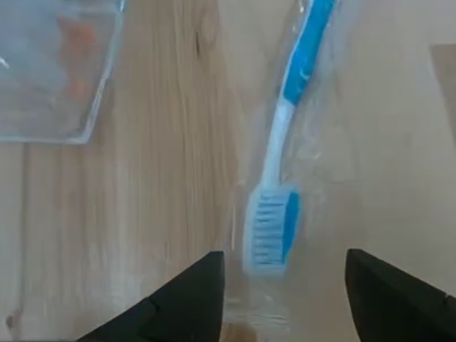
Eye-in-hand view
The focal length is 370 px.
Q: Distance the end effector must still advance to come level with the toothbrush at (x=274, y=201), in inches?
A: 1.0 inches.
